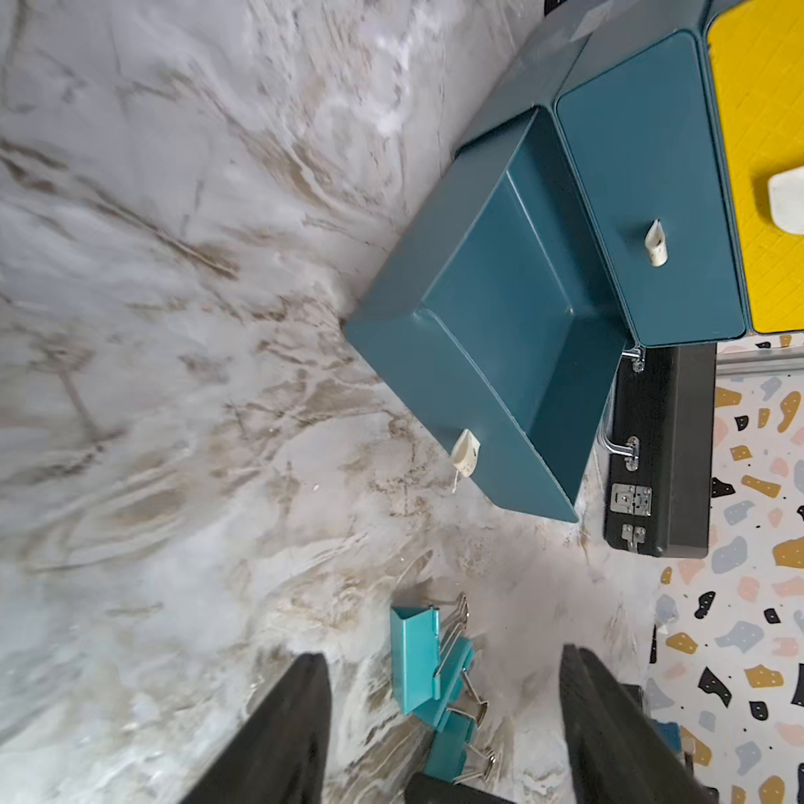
how far away is the drawer at (636, 124) from the camera in this shot
Measure in millimeters. Return JSON.
Answer:
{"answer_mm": 231}
How long is the drawer at (636, 124) (millimeters)? Return JSON.
Answer:
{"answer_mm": 176}
